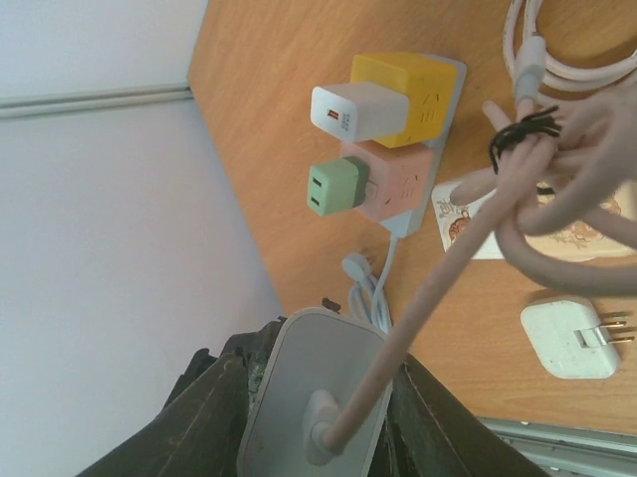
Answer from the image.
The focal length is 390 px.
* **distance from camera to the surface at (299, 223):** 61.6 centimetres
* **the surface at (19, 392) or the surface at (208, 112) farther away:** the surface at (208, 112)
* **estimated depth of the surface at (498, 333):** 37.6 centimetres
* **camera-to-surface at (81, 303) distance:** 65.4 centimetres
